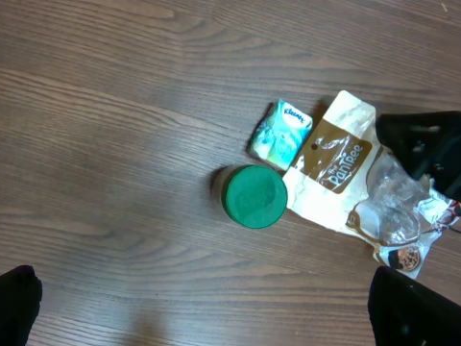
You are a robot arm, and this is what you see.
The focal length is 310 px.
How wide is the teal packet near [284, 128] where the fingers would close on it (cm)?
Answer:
5.6 cm
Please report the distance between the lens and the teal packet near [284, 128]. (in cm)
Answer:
37.4 cm
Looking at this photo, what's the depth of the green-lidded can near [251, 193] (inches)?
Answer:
12.4 in
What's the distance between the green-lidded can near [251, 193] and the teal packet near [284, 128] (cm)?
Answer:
10.8 cm
